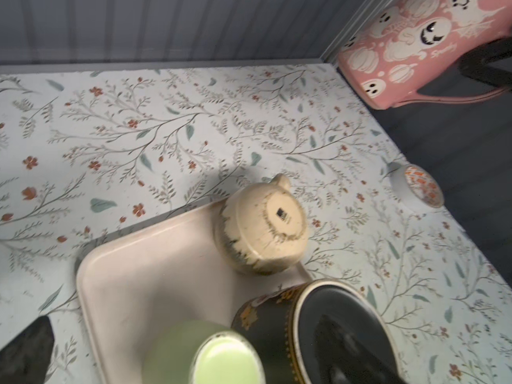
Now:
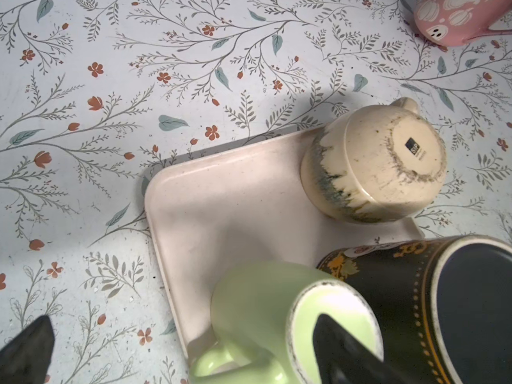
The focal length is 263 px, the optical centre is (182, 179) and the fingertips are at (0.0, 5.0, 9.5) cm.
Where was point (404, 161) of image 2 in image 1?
[276, 226]
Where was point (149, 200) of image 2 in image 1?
[81, 280]
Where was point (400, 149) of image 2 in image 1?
[273, 218]
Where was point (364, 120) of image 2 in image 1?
[248, 197]
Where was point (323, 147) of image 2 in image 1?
[225, 218]
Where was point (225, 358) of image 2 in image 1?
out of view
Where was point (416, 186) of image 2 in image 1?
[287, 244]
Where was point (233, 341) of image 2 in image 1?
out of view
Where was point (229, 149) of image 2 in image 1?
[153, 224]
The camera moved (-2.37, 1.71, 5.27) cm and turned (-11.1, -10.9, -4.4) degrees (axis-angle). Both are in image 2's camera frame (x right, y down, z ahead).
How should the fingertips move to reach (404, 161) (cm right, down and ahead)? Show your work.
Same point in image 1: (276, 226)
Lens distortion: small
Without the rotation = (276, 226) rotated by (11.1, 10.9, 4.4) degrees = (333, 186)
Shift in x = 333 - 404 = -71 px
Pixels from centre = 333 - 182 = 151 px
Depth = (focal length * move right - pixels from centre * move ahead) / shift = (263 * (-2.37) - 151 * 5.27) / (-71) = (-623.31 - 795.77) / (-71) = -1419.08 / (-71) = 20.0 cm
Right of the camera = (x - centre x) * depth / focal length = (404 - 182) * 20.0 / 263 = 16.9 cm
Down from the camera = (y - centre y) * depth / focal length = (161 - 179) * 20.0 / 263 = -1.4 cm
Offset = (right, down, depth) - fingertips = (16.9, -1.4, 20.0) - (0.0, 5.0, 9.5) = (16.9, -6.4, 10.5) cm
Would the fingertips close on that exact spot? no
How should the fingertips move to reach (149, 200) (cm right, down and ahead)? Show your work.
Same point in image 1: (81, 280)
Lens distortion: small, but non-square pixels can throw off triangulation
Depth by eye ~ 24.9 cm
Right of the camera = (x - centre x) * depth / focal length = (149 - 182) * 24.9 / 263 = -3.1 cm
Down from the camera = (y - centre y) * depth / focal length = (200 - 179) * 24.9 / 263 = 2.0 cm
Offset = (right, down, depth) - fingertips = (-3.1, 2.0, 24.9) - (0.0, 5.0, 9.5) = (-3.1, -3.0, 15.4) cm
Would the fingertips close on that exact spot? no
